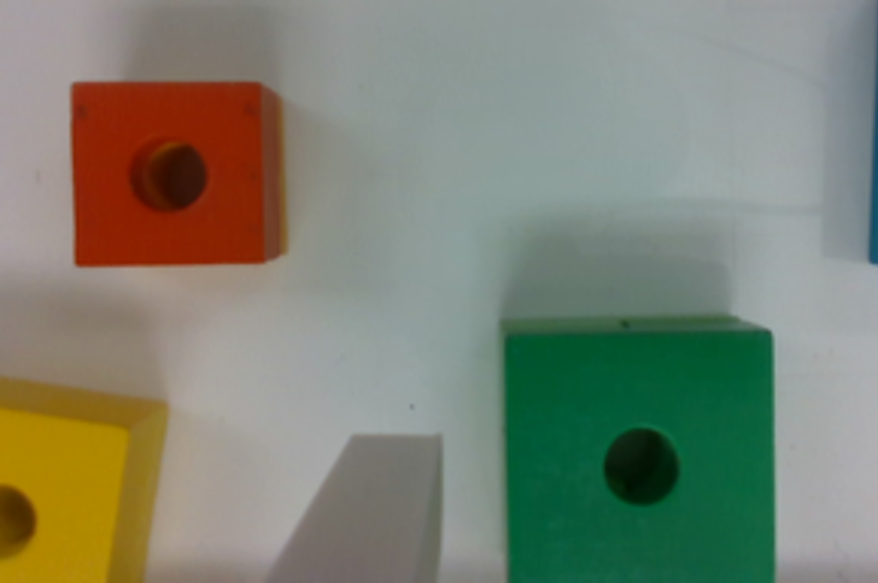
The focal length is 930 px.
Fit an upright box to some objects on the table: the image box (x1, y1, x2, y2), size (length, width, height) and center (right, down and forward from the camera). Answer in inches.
red block: [73, 82, 283, 267]; [1.6, 1.5, 1.2]; [-2.3, -1.1, 8.6] in

